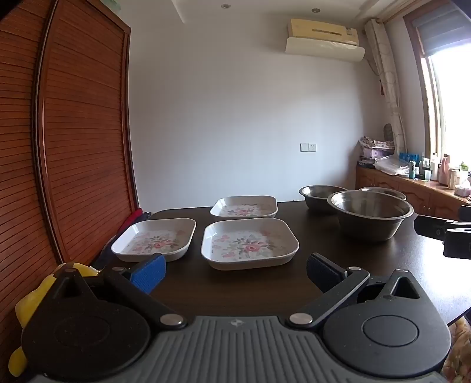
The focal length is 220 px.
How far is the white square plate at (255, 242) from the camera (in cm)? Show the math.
Real size: about 14.6 cm
Edges: (201, 247), (297, 240)
Size in pixels = sqrt((297 - 201)^2 + (247 - 240)^2) = 96 px
Distance = focal length * real size / size in pixels = 220 * 14.6 / 96 = 33.5 cm
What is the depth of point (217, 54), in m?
1.835
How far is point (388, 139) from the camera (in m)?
1.912
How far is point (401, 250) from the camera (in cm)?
28.1
